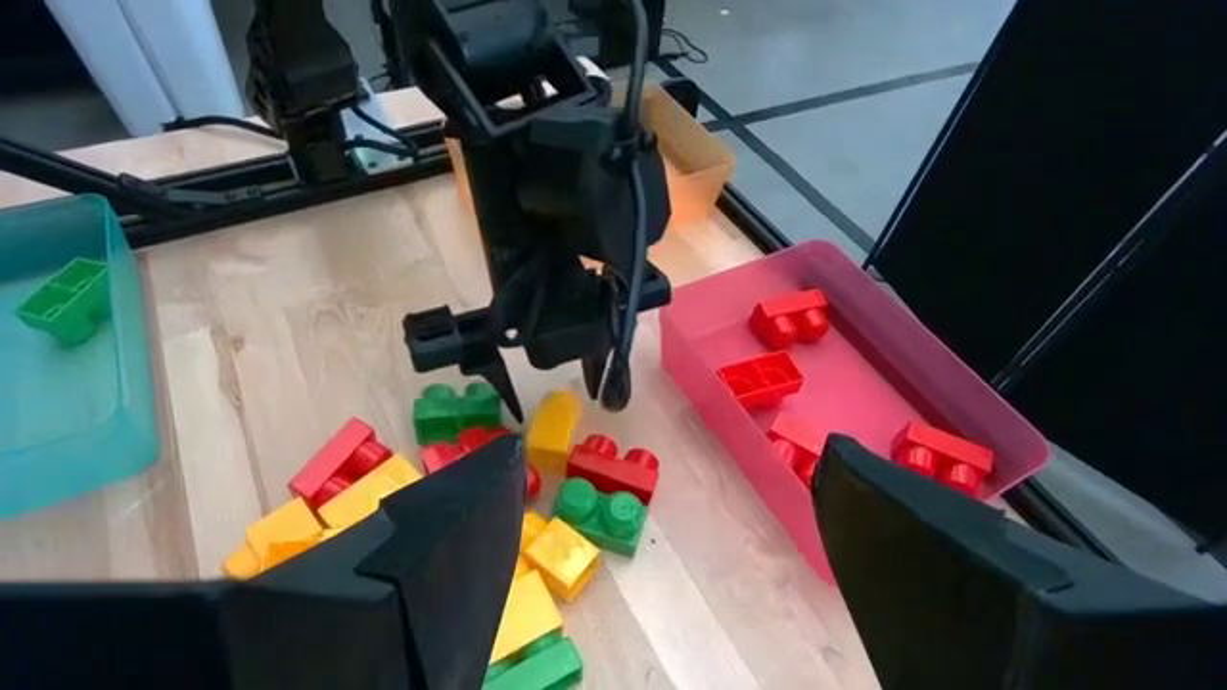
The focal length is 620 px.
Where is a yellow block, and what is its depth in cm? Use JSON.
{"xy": [556, 420], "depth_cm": 45.0}
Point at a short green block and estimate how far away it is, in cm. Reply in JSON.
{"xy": [551, 652], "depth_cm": 35.5}
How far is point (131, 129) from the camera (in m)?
1.947
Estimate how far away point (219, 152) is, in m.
0.663
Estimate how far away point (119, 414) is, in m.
0.394
